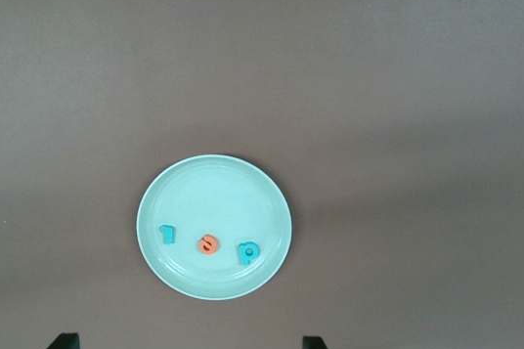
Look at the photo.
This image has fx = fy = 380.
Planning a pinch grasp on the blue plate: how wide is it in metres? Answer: about 0.198 metres
